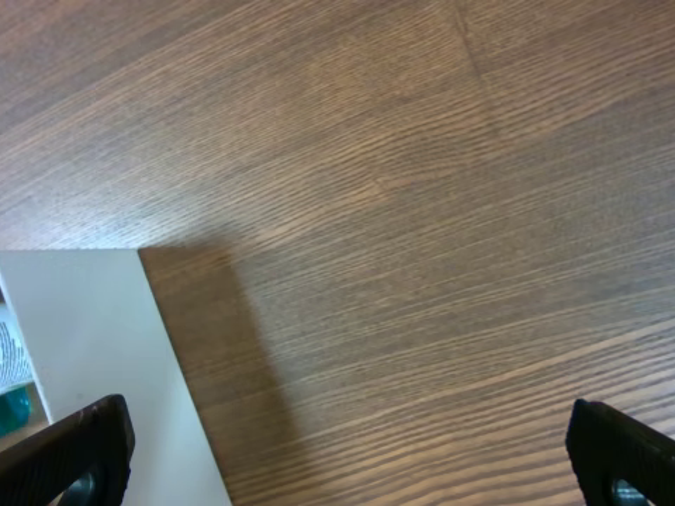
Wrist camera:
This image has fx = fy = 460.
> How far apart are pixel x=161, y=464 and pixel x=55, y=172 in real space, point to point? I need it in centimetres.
21.3cm
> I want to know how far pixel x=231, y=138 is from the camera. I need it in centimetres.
29.6cm
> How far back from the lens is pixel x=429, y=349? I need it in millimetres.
267mm
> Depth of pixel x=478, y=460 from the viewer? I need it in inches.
10.3in
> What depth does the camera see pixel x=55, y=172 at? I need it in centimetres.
32.8cm
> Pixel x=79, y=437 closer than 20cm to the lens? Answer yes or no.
Yes
